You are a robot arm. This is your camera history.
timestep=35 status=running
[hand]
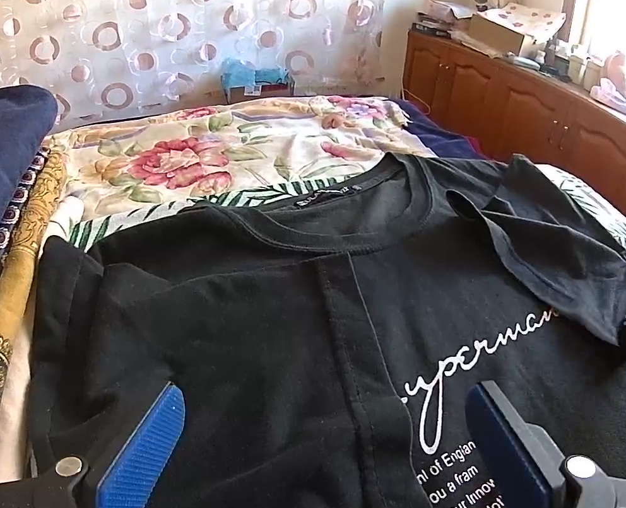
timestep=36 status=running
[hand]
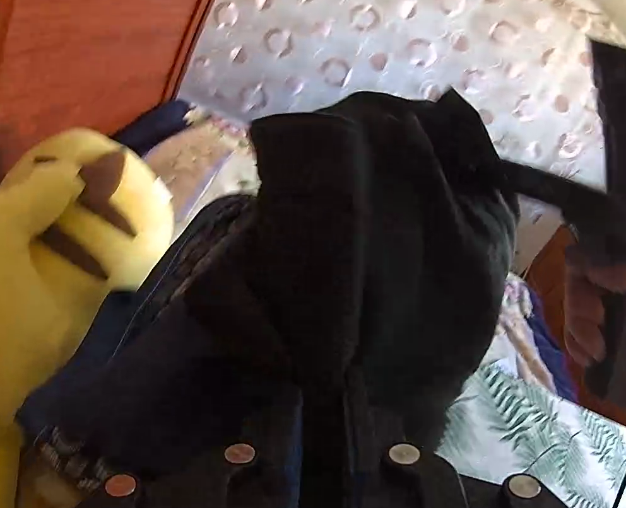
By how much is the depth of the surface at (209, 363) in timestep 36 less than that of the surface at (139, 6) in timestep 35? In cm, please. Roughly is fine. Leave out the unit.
119
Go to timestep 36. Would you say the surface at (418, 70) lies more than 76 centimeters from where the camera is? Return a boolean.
True
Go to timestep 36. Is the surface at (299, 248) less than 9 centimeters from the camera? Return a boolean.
False
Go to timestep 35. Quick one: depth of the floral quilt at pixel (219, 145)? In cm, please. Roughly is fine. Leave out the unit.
92
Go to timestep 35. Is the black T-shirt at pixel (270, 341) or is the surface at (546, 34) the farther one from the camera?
surface at (546, 34)
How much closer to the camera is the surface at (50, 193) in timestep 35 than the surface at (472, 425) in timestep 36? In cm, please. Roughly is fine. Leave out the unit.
7
